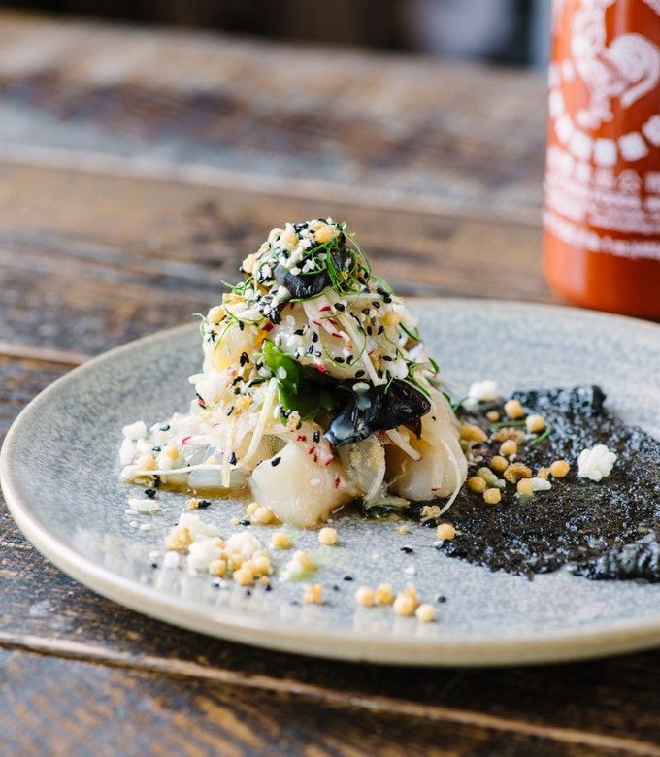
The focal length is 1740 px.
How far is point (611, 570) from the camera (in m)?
0.529
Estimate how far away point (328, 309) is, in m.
0.577
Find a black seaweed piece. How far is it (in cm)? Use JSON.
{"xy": [375, 411], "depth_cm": 57.0}
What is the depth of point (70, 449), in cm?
59.8
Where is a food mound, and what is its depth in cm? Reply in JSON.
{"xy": [310, 390], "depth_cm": 57.8}
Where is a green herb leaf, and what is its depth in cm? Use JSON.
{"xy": [297, 383], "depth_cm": 57.5}
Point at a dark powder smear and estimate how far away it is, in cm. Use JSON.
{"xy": [572, 501], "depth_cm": 57.8}
